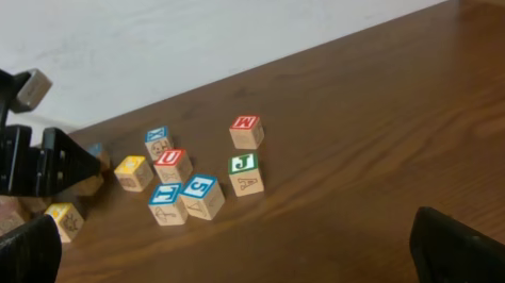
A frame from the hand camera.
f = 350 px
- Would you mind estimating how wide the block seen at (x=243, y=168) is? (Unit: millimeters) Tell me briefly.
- It measures about 30 mm.
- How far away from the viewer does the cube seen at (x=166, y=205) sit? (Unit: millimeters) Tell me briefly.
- I'd say 335 mm.
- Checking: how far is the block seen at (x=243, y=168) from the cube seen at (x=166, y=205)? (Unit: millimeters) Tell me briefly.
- 83 mm or so.
